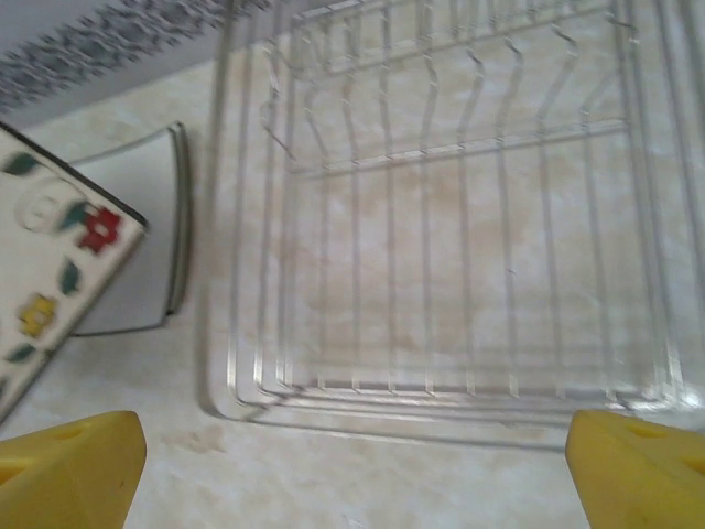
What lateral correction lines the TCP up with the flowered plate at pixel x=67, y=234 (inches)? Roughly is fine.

Left: 9 in.

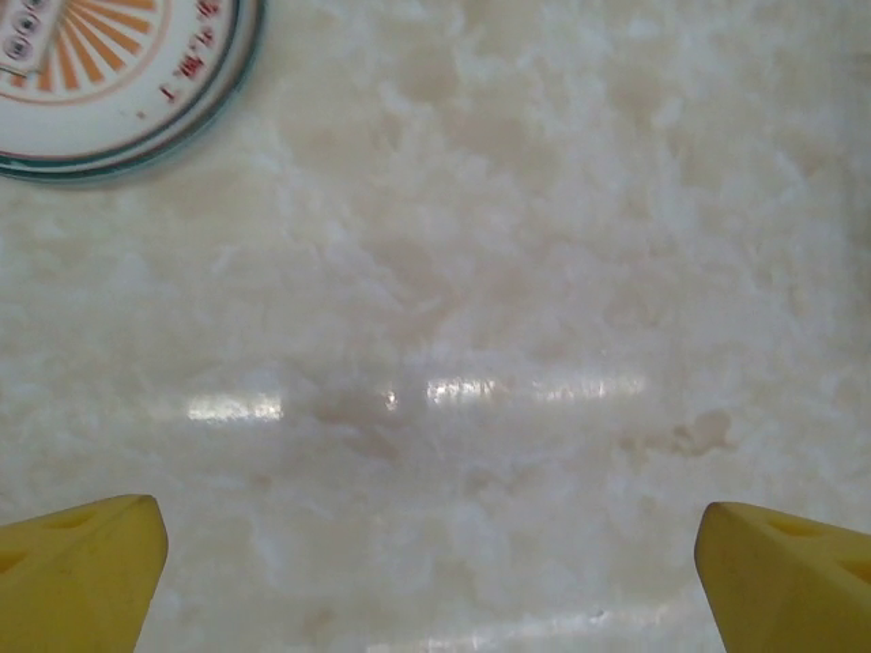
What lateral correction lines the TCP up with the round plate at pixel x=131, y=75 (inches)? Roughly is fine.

Left: 6 in.

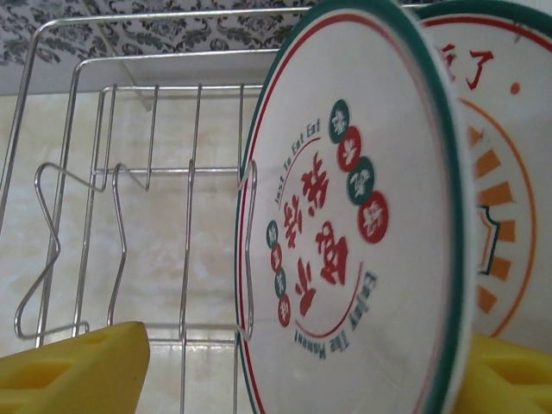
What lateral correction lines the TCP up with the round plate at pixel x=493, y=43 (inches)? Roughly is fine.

Right: 3 in.

